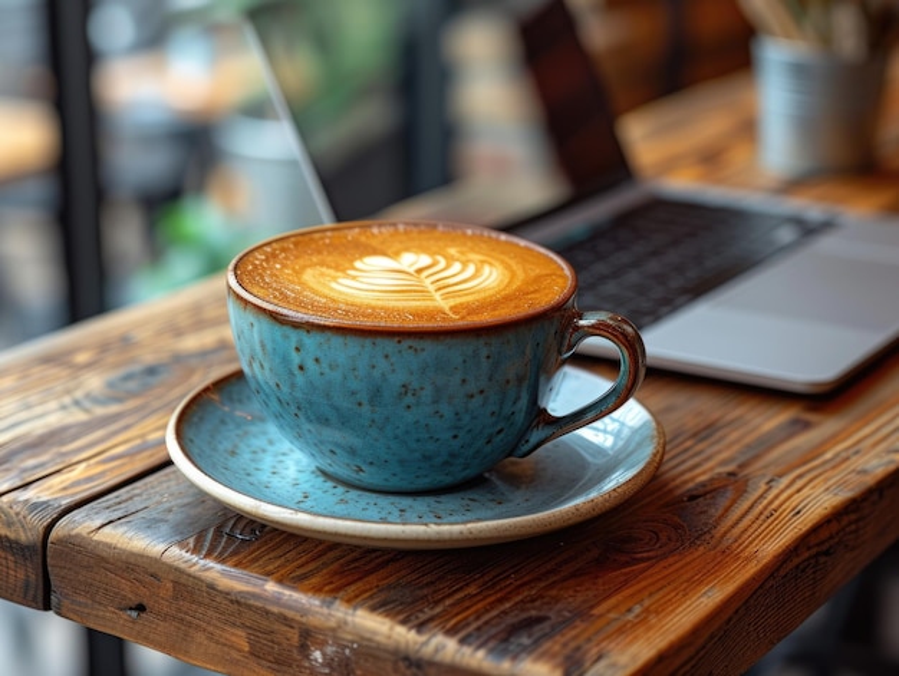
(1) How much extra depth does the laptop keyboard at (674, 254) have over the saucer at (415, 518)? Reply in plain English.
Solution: Behind the saucer at (415, 518), at a greater camera distance, sits the laptop keyboard at (674, 254), by 0.335 m.
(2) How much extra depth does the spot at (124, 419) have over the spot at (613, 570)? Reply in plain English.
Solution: Behind the spot at (613, 570), at a greater camera distance, sits the spot at (124, 419), by 0.118 m.
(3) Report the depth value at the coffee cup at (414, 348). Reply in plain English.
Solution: The distance between the lens and the coffee cup at (414, 348) is 0.644 m.
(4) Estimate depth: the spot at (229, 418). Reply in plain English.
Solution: In camera coordinates, the spot at (229, 418) has a depth of 0.726 m.
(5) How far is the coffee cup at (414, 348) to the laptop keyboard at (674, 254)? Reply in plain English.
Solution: distance from the coffee cup at (414, 348) to the laptop keyboard at (674, 254) is roughly 0.381 m
